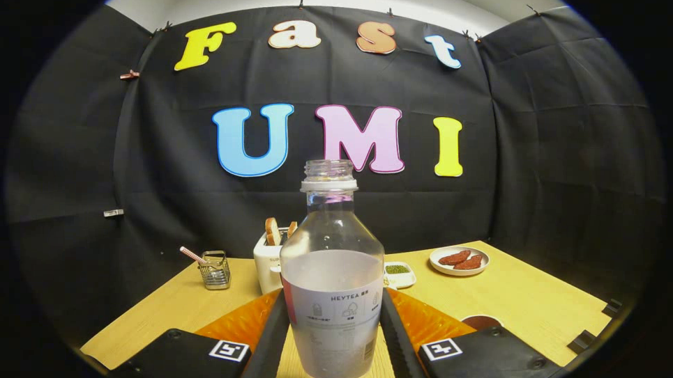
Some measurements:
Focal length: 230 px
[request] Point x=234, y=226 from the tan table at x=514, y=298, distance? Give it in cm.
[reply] 92.6 cm
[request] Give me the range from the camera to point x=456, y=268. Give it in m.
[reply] 0.574 m
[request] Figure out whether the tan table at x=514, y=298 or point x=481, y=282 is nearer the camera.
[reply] The tan table at x=514, y=298
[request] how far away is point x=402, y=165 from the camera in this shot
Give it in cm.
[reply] 87.9 cm
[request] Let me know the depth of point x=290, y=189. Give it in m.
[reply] 0.807 m
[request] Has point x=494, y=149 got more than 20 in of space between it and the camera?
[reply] Yes
